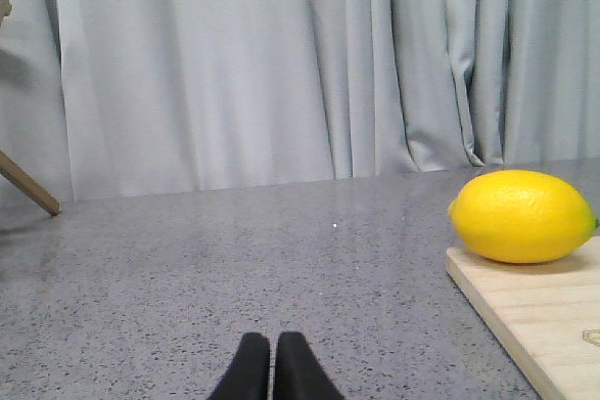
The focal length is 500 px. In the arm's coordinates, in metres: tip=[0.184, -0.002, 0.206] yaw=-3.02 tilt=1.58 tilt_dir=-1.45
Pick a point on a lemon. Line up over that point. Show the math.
Lemon: pixel (514, 215)
Where the gripper would land: below the picture
Gap right in the picture ≈ 0.152 m
Gap up in the picture ≈ 0.208 m
Picture right, in the arm's axes = (cos(yaw), sin(yaw)) = (cos(-3.02), sin(-3.02)) = (-0.993, -0.121)
Picture up, in the arm's axes = (-sin(yaw), cos(yaw)) = (0.121, -0.993)
Move = gap right * picture right + gap up * picture up = 0.152 * (-0.993, -0.121) + 0.208 * (0.121, -0.993) = (-0.126, -0.225) m
Target = tip + move = (0.184, -0.002) + (-0.126, -0.225) = (0.058, -0.227) m
Distance to move = sqrt((-0.126)^2 + (-0.225)^2) = 0.258 m
Lined up before the move (within 0.02 m)? 0.258 >= 0.02, so no
